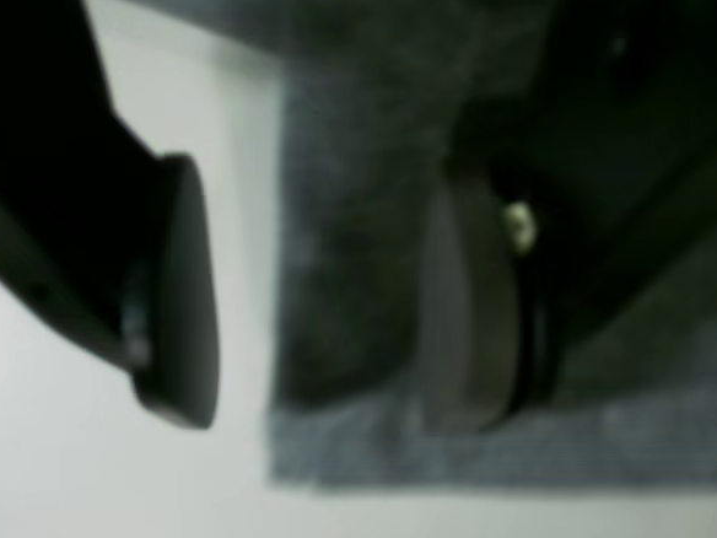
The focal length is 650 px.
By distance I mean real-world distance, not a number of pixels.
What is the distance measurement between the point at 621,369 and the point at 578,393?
11mm

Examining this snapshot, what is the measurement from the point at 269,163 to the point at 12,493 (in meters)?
0.09

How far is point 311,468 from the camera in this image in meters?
0.14

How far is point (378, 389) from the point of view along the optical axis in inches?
5.62

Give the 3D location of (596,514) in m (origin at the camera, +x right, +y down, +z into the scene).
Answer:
(0.053, 0.054, 0.146)

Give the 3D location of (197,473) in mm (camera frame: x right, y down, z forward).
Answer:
(-35, 44, 136)

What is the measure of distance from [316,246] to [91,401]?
0.06 metres

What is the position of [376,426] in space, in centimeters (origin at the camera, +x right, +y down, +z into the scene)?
(0.4, 3.5, 14.2)

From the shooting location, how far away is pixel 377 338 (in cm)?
14.4

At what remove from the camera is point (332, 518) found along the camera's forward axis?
0.454 ft

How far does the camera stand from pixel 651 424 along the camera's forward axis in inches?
5.88

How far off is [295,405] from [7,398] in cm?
6.0

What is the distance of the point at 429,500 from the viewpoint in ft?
0.46

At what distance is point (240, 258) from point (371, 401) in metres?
0.04

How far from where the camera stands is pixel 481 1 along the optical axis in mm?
135

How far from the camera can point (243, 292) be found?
14.1cm

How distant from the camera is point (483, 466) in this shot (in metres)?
0.14

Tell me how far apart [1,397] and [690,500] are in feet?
0.50
